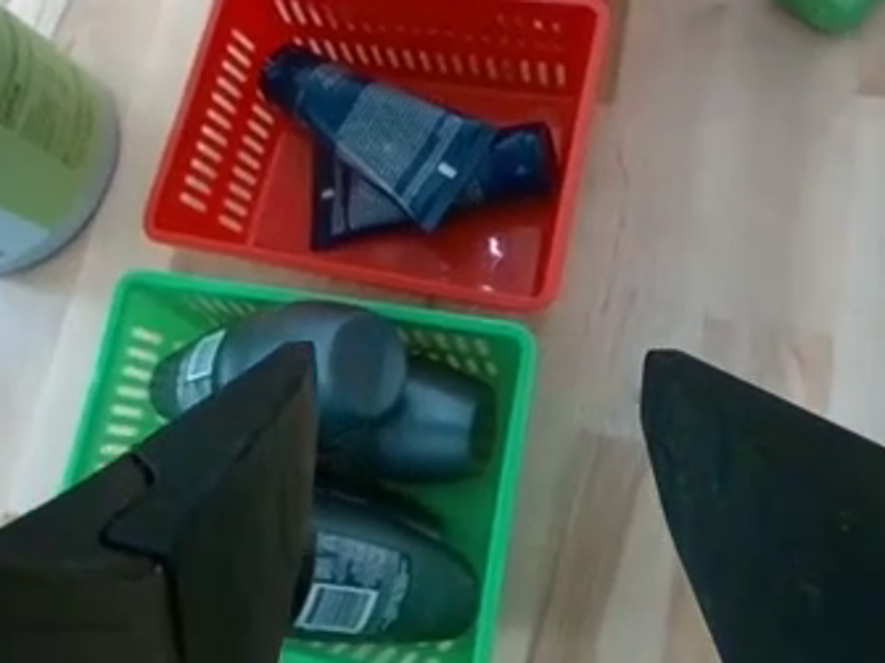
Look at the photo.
the green basket at 138,379 left or right of hand: left
TCP to the green basket at 138,379 along tool axis (centimetres): 17.7
